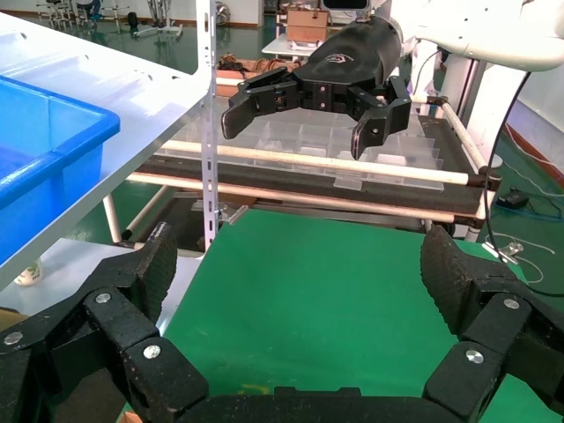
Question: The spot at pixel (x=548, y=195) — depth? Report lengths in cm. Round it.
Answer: 269 centimetres

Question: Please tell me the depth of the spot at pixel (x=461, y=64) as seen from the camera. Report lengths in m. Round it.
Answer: 1.86 metres

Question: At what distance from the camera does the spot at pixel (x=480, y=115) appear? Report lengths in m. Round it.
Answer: 1.65 metres

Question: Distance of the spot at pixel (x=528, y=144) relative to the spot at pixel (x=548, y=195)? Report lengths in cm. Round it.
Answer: 71 centimetres

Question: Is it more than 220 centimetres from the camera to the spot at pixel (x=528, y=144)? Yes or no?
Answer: yes

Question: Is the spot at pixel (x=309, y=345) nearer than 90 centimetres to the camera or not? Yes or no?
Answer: yes

